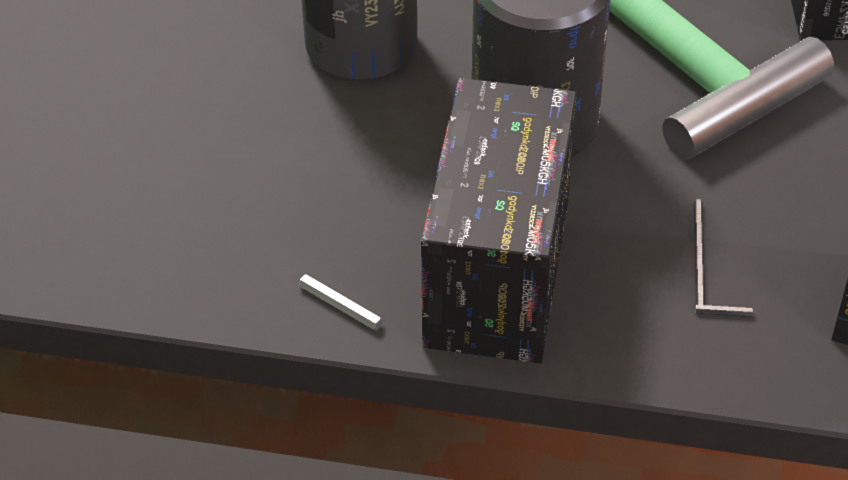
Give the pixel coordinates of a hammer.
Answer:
(721,76)

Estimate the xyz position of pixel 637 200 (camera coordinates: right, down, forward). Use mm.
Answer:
(119, -22, 1004)

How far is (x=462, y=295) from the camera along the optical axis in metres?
0.898

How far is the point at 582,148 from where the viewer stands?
1.022m

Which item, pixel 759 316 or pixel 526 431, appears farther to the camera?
pixel 526 431

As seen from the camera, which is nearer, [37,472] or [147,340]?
[37,472]

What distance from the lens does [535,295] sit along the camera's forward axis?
0.888 m

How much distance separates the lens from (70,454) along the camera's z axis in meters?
0.379

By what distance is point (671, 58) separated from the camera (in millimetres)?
1063

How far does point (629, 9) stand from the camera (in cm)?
107.8

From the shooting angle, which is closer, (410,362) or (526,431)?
(410,362)

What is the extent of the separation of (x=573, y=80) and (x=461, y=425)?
0.799 meters

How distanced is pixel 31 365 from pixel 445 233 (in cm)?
99.5

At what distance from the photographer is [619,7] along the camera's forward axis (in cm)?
108.4

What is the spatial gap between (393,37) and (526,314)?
22.2 centimetres

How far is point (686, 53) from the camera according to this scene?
105.2 cm

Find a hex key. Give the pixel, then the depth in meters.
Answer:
[700,272], 0.963 meters

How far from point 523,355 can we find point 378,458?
0.796 meters

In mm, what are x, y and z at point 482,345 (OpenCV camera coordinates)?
(30, 54, 925)
